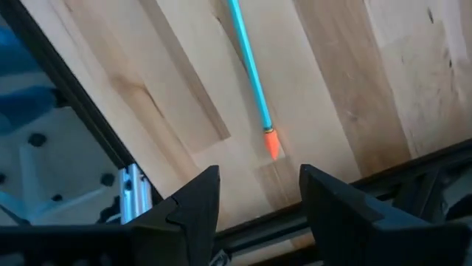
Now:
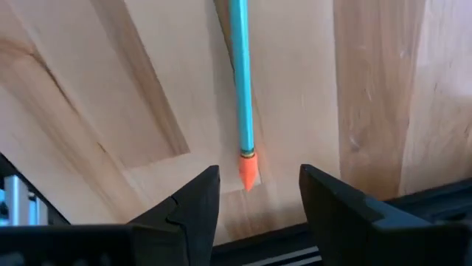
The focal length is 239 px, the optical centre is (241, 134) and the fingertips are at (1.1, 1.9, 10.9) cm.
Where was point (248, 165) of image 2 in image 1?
[270, 139]
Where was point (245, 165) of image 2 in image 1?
[268, 140]
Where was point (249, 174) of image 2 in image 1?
[273, 147]
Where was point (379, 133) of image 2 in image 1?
[369, 102]
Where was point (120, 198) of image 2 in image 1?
[190, 175]
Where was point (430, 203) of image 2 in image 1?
[443, 157]
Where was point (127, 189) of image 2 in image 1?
[194, 168]
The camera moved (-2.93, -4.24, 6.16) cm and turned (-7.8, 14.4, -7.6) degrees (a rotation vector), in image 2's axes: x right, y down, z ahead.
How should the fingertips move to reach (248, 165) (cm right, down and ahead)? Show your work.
Same point in image 1: (270, 139)
Lens distortion: small
With the camera's turn undone = (270, 139) rotated by (7.8, -14.4, 7.6) degrees = (211, 106)
Disparity in y = 106 - 165 = -59 px
Pixels from centre = 106 - 134 = -28 px
Depth = (focal length · move down - pixels from centre · move ahead) / disparity = (239 · (-4.24) - (-28) · 6.16) / (-59) = (-1013.36 - (-172.48)) / (-59) = -840.88 / (-59) = 14.3 cm
Right of the camera = (x - centre x) · depth / focal length = (248 - 241) · 14.3 / 239 = 0.4 cm
Down from the camera = (y - centre y) · depth / focal length = (165 - 134) · 14.3 / 239 = 1.9 cm
Offset = (right, down, depth) - fingertips = (0.4, 1.9, 14.3) - (1.1, 1.9, 10.9) = (-0.7, 0.0, 3.4) cm
Between the fingers? no
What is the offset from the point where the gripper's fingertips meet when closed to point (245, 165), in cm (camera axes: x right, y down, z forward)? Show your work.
Same point in image 1: (268, 140)
Lens distortion: small
With the camera's turn undone = (268, 140) rotated by (7.8, -14.4, 7.6) degrees = (209, 107)
Disparity in y = 107 - 165 = -58 px
Pixels from centre = 107 - 134 = -27 px
Depth = (focal length · move down - pixels from centre · move ahead) / disparity = (239 · (-4.24) - (-27) · 6.16) / (-58) = (-1013.36 - (-166.32)) / (-58) = -847.04 / (-58) = 14.6 cm
Right of the camera = (x - centre x) · depth / focal length = (245 - 241) · 14.6 / 239 = 0.2 cm
Down from the camera = (y - centre y) · depth / focal length = (165 - 134) · 14.6 / 239 = 1.9 cm
Offset = (right, down, depth) - fingertips = (0.2, 1.9, 14.6) - (1.1, 1.9, 10.9) = (-0.9, 0.0, 3.7) cm
Between the fingers? no
